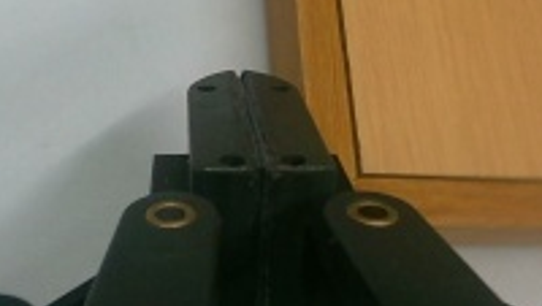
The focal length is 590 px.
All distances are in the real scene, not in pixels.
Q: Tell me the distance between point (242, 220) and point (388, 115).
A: About 48 mm, straight-line.
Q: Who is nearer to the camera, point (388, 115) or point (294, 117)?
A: Point (294, 117) is the nearer one.
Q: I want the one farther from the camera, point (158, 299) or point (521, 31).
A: Point (521, 31) lies farther out.
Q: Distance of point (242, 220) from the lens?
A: The depth is 81 mm.
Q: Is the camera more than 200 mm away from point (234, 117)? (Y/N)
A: N
